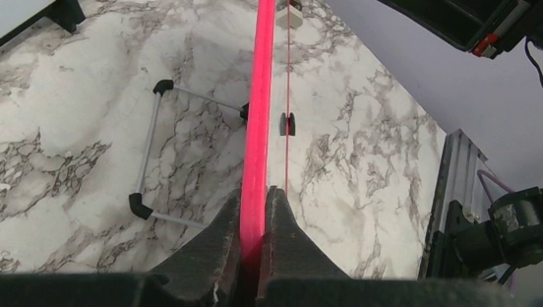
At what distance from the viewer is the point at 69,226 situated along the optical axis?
1.069 feet

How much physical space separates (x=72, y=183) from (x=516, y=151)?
814 mm

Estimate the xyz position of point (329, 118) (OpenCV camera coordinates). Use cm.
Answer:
(8.3, -5.0, 60.9)

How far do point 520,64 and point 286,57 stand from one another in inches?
17.41

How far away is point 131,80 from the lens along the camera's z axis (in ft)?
1.40

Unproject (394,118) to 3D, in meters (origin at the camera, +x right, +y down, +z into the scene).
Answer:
(0.214, -0.060, 0.730)

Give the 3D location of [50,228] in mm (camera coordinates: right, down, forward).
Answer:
(-163, 56, 317)

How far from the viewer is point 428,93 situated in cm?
84.2

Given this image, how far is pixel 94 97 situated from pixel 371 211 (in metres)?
0.36

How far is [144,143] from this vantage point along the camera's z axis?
1.319 feet

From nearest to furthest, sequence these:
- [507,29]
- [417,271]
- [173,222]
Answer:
[507,29], [173,222], [417,271]

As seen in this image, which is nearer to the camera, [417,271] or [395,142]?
[417,271]

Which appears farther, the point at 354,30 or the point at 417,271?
the point at 354,30

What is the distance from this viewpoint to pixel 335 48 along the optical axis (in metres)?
0.72

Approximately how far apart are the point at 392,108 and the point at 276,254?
2.286 ft

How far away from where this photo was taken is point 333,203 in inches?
20.68

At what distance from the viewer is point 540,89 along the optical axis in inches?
29.62

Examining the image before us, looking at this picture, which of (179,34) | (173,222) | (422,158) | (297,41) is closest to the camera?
(173,222)

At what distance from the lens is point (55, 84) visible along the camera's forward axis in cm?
37.6

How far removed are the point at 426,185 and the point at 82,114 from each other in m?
0.53

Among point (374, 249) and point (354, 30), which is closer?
point (374, 249)

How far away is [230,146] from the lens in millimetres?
466

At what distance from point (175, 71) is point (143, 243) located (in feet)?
0.67
